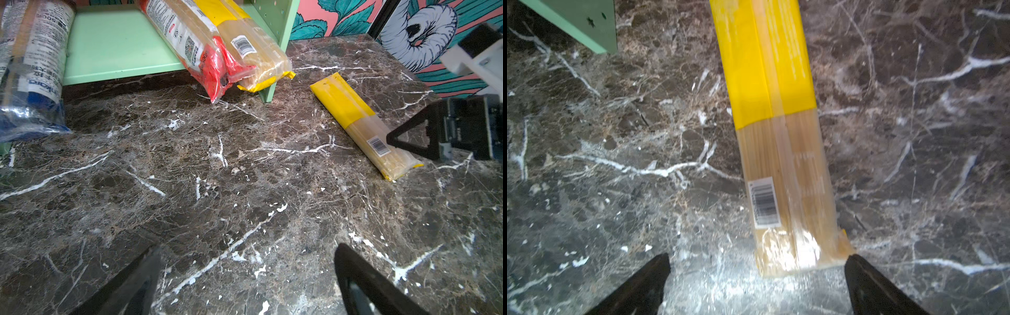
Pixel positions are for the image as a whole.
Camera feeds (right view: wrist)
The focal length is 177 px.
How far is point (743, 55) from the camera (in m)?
0.162
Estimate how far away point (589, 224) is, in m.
0.202
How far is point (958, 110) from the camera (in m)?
0.163
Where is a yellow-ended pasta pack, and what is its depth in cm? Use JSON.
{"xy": [773, 122], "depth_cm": 15.3}
